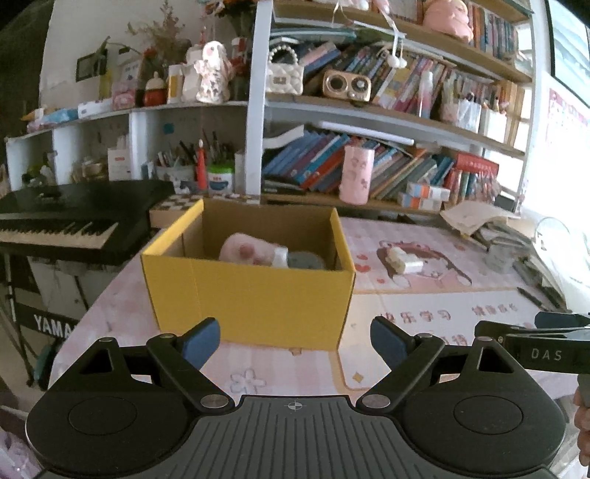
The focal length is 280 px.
Input: Which is farther from the spot the photo was taken from, point column 146, row 146 or point column 503, row 121? Format: JSON
Output: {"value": "point column 146, row 146"}
Input: point column 281, row 55 further from lens than point column 377, row 32
Format: JSON
Output: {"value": true}
Input: Find which of point column 365, row 153 and point column 486, row 315 lies farther from the camera. Format: JSON
Output: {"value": "point column 365, row 153"}
Input: Give an estimate of the distance between point column 503, row 121 and point column 146, row 146. I need it in centimeters. Format: JSON
Output: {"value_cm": 122.7}
Input: Work out how far point column 399, row 112 is from the camera's viewpoint. I need it in centimeters. Format: JSON
Output: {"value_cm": 67.5}
Input: Tell me how far it is between point column 365, row 153 and point column 486, row 315. I need it in centimeters. Format: JSON
Output: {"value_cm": 52.4}
